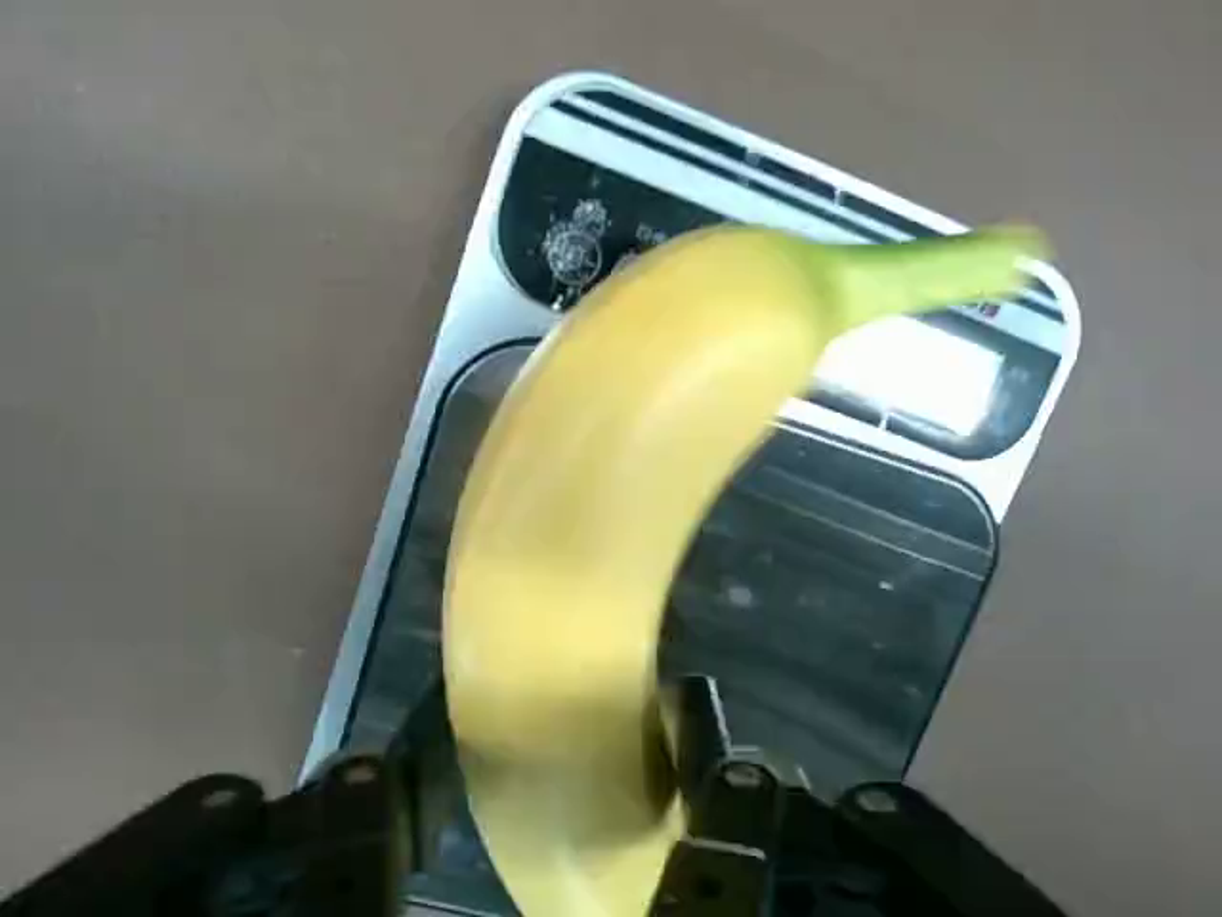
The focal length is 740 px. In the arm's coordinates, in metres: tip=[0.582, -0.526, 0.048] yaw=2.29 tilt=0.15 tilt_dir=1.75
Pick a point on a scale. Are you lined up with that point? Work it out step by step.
Scale: pixel (829, 587)
Going straight down, the gripper lands at: (575, 709)
Error right in the image ≈ 0.066 m
Error up in the image ≈ 0.014 m
Image right, in the arm's axes = (cos(yaw), sin(yaw)) = (cos(2.29), sin(2.29)) = (-0.659, 0.752)
Image up, in the arm's axes = (-sin(yaw), cos(yaw)) = (-0.752, -0.659)
Move = error right * image right + error up * image up = 0.066 * (-0.659, 0.752) + 0.014 * (-0.752, -0.659) = (-0.054, 0.040) m
Target = tip + move = (0.582, -0.526) + (-0.054, 0.040) = (0.528, -0.486) m
Length of the move = sqrt((-0.054)^2 + 0.040^2) = 0.067 m
Lined up (within 0.02 m)? 0.067 >= 0.02, so no
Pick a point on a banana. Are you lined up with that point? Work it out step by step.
Banana: pixel (634, 411)
Going straight down, the gripper lands at: (575, 709)
Error right in the image ≈ 0.010 m
Error up in the image ≈ 0.066 m
Image right, in the arm's axes = (cos(yaw), sin(yaw)) = (cos(2.29), sin(2.29)) = (-0.659, 0.752)
Image up, in the arm's axes = (-sin(yaw), cos(yaw)) = (-0.752, -0.659)
Move = error right * image right + error up * image up = 0.010 * (-0.659, 0.752) + 0.066 * (-0.752, -0.659) = (-0.056, -0.036) m
Target = tip + move = (0.582, -0.526) + (-0.056, -0.036) = (0.526, -0.562) m
Length of the move = sqrt((-0.056)^2 + (-0.036)^2) = 0.067 m
Lined up (within 0.02 m)? 0.067 >= 0.02, so no
